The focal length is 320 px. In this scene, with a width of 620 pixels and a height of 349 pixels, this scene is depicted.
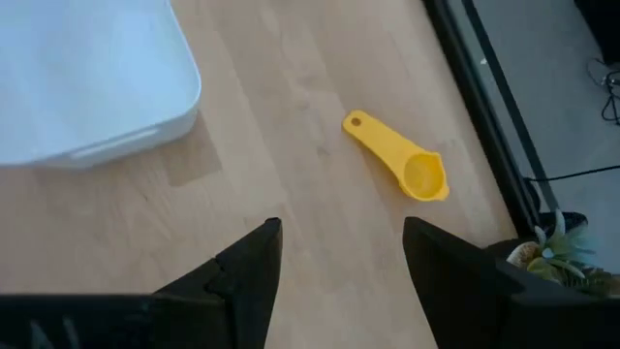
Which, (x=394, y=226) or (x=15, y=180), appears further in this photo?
(x=394, y=226)

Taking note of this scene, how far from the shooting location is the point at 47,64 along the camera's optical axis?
10.32 inches

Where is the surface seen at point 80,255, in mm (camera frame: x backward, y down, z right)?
(-251, 64, -188)

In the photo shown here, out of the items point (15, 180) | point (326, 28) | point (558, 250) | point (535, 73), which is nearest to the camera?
point (15, 180)

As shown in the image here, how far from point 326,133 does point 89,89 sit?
0.719 feet

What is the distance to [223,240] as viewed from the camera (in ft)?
0.933

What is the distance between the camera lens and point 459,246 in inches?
3.14

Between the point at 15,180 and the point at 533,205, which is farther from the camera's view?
the point at 533,205

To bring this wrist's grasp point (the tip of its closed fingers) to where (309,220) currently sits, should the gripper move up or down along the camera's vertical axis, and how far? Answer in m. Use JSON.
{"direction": "down", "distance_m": 0.025}

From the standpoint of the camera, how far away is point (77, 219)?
0.254 m

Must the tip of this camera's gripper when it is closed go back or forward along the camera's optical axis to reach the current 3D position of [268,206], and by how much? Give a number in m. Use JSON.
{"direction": "forward", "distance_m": 0.191}

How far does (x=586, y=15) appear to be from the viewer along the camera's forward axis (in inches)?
75.10

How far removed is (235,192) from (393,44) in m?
0.252

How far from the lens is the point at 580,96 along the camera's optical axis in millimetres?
1798

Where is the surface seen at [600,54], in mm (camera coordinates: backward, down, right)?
(-1899, -745, 1762)

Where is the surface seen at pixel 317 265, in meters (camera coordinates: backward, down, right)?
(-0.306, 0.087, 0.005)

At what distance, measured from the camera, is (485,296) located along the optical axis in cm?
6.3

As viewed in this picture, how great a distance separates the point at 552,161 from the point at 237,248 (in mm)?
2059

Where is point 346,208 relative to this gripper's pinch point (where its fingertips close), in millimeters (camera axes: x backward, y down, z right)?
(-214, 15, 25)

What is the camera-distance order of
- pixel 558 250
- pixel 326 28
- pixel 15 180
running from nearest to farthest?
pixel 15 180
pixel 558 250
pixel 326 28

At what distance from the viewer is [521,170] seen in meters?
0.379

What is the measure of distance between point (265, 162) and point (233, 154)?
31 millimetres

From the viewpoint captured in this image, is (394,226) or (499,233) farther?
(499,233)

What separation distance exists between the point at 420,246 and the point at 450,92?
34.8cm

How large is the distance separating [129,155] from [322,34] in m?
0.231

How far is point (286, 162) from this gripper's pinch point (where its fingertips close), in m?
0.209

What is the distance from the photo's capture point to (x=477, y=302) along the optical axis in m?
0.066
